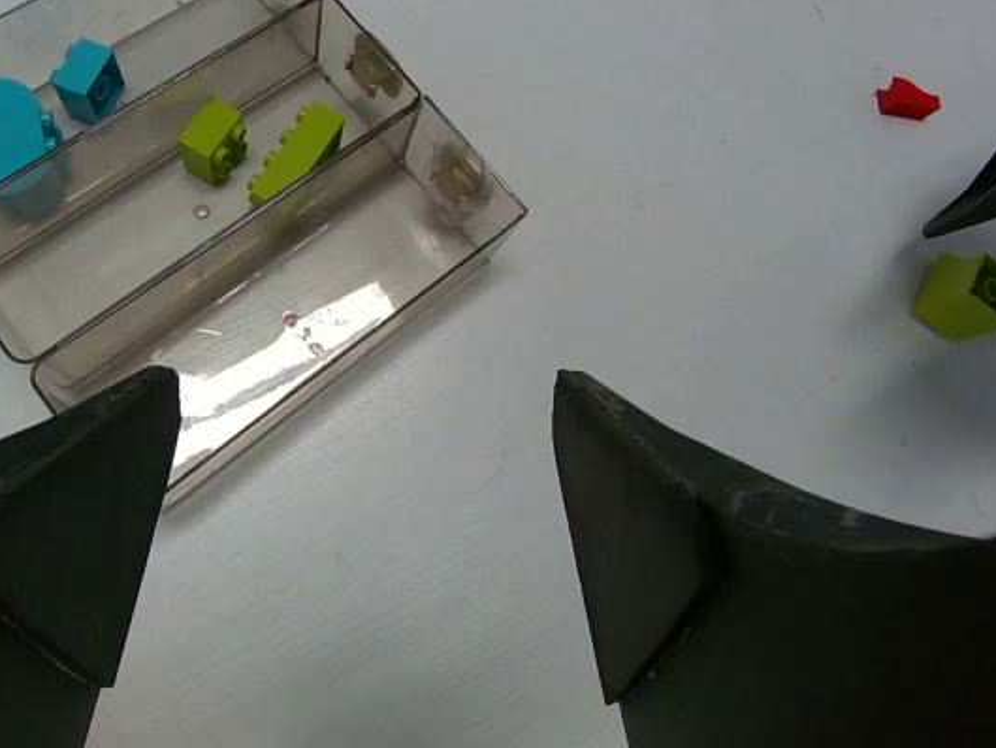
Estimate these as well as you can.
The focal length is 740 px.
Query: From the camera's view, which way would the lime-green brick near (961, 300) have to be slid to move it away from the gripper, right or left?
Result: right
Query: If the camera were rotated 180 degrees about its viewing axis, would the lime-green brick near (961, 300) appear to the right of the gripper?
Result: no
